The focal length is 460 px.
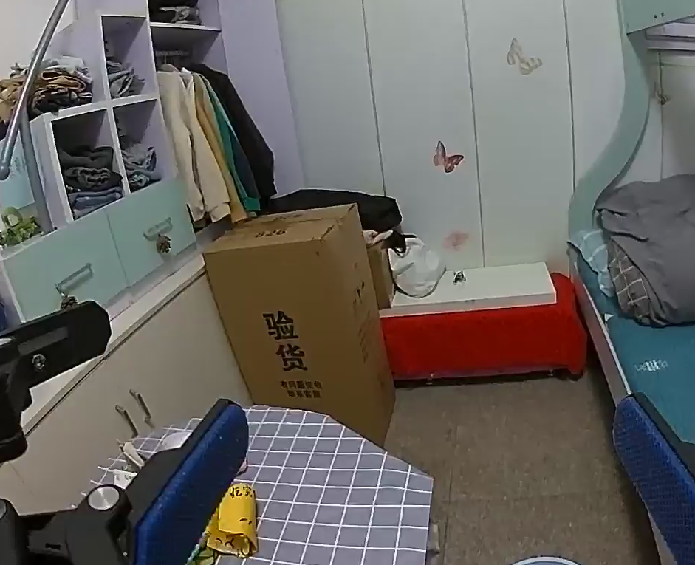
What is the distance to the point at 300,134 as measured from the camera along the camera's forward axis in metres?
1.877

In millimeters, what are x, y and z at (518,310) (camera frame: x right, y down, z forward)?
(624, 106, 1591)

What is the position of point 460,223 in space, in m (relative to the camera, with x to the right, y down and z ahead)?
(0.474, -0.251, 1.870)

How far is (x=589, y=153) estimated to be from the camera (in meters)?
1.594

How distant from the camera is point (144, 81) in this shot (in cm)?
134.2

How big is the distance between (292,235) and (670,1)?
1324 mm

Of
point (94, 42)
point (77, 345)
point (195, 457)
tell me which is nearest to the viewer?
point (195, 457)

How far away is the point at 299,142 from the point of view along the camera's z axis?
1894mm

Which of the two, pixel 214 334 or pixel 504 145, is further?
pixel 504 145

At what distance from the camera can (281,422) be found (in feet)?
2.454

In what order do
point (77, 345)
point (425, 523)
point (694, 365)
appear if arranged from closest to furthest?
point (77, 345) → point (425, 523) → point (694, 365)

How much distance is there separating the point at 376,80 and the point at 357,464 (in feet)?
5.025

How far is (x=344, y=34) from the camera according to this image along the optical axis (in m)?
1.662

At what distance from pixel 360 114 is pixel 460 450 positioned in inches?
53.57

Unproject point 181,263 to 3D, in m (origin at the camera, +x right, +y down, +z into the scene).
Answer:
(-0.564, -0.061, 1.465)

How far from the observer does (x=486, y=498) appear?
1265 mm

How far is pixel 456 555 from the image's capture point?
1097 millimetres

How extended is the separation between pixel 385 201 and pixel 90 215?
3.683 ft

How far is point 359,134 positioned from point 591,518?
1650mm

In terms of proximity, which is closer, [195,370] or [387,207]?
[195,370]

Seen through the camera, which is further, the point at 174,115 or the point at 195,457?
the point at 174,115

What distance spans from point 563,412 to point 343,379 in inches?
32.51

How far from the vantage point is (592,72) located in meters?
1.453
